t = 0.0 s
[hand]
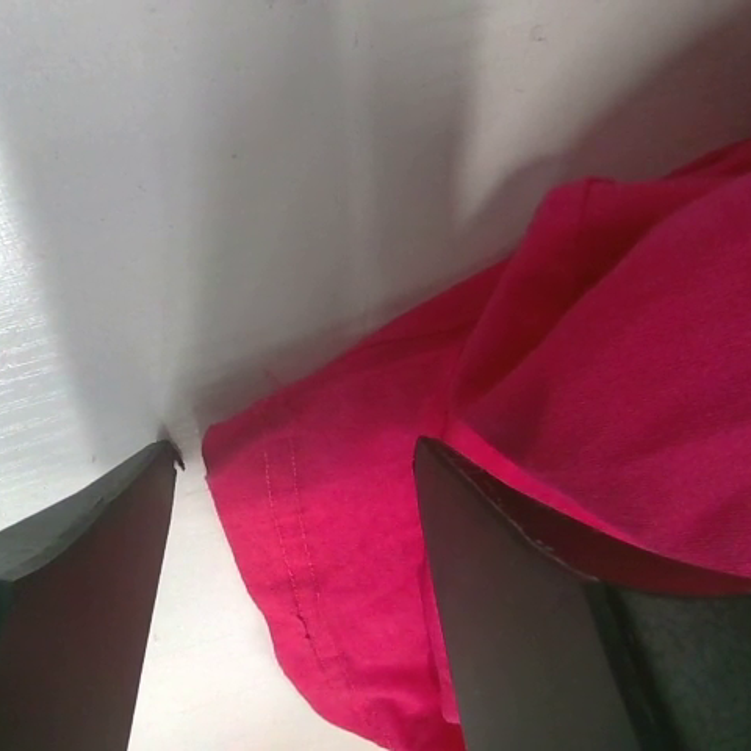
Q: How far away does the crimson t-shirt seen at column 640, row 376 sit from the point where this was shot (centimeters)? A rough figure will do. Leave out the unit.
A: 11
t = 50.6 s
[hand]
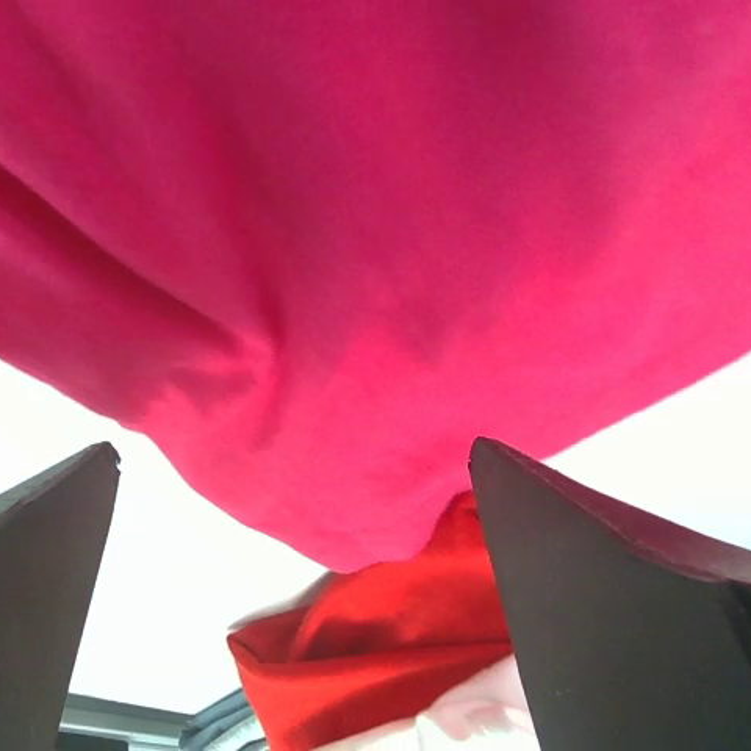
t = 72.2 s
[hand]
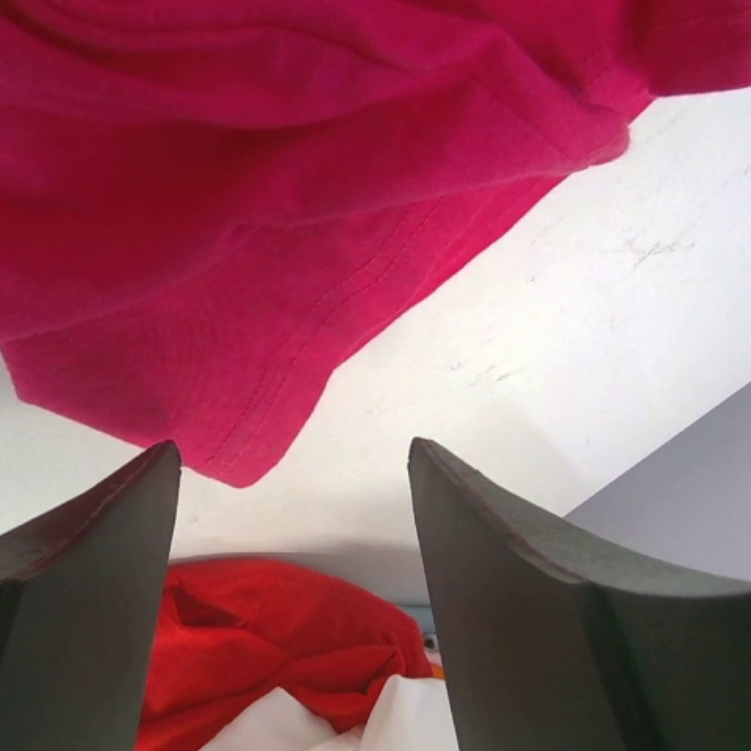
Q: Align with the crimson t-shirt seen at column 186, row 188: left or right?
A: left
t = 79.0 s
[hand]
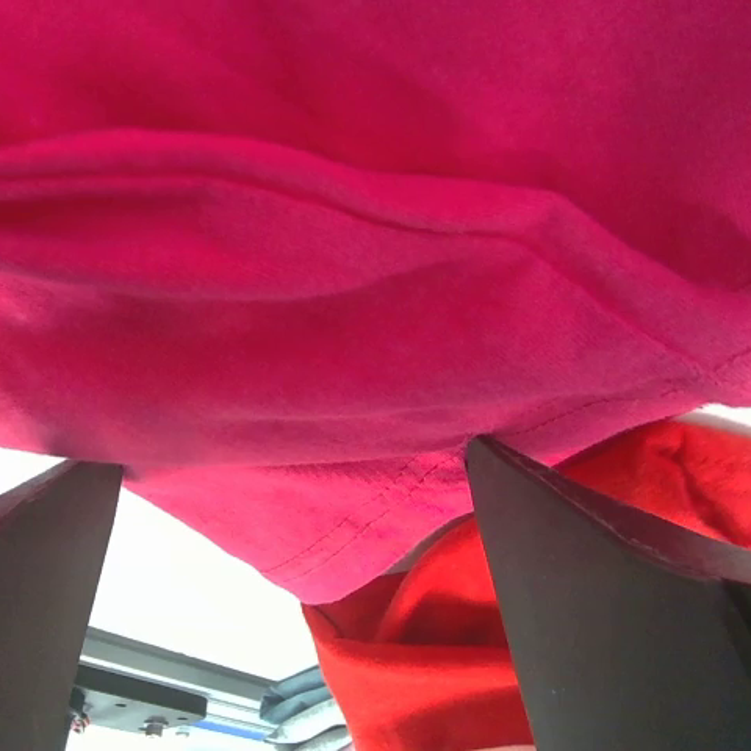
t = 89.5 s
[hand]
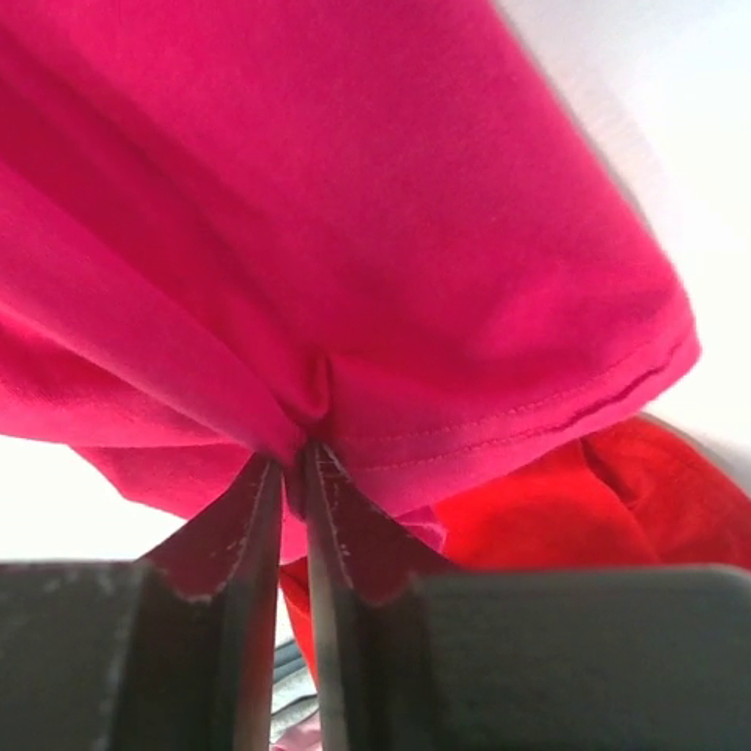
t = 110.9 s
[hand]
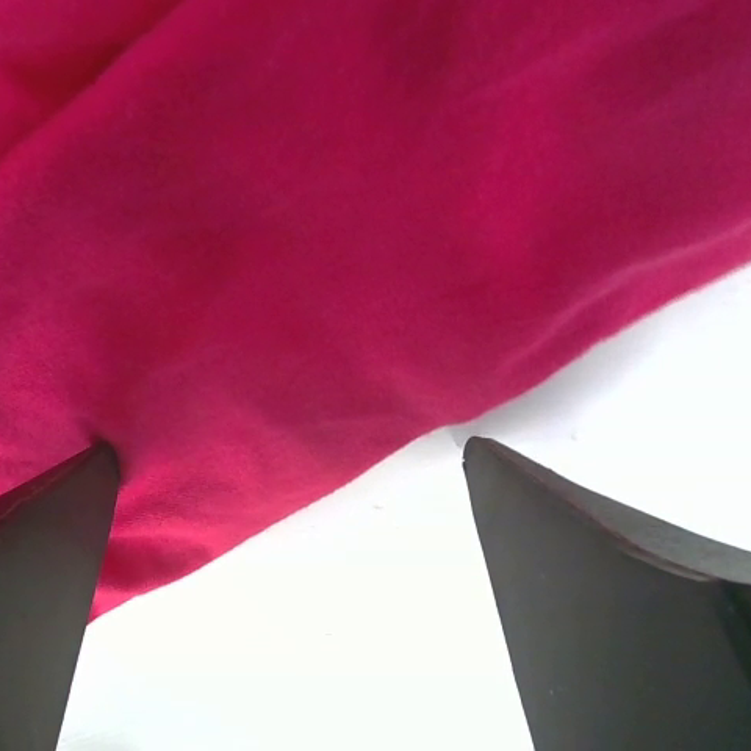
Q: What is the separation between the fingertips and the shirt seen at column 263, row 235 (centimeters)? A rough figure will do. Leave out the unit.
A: 6
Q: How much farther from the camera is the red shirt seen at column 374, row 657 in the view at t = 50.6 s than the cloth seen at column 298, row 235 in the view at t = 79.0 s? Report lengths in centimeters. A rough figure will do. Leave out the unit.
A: 16
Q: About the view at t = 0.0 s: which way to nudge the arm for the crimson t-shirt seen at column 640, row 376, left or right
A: right
